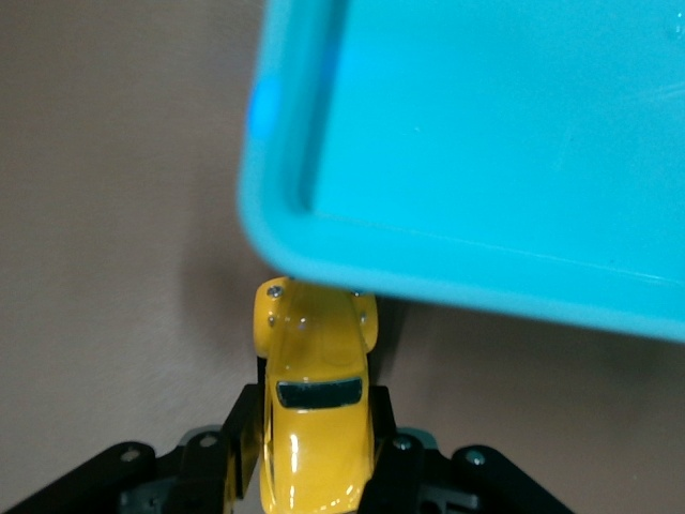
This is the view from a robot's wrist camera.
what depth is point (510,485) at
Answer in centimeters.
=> 9.7
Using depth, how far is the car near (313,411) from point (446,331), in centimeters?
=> 8.2
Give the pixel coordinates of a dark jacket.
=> Not found
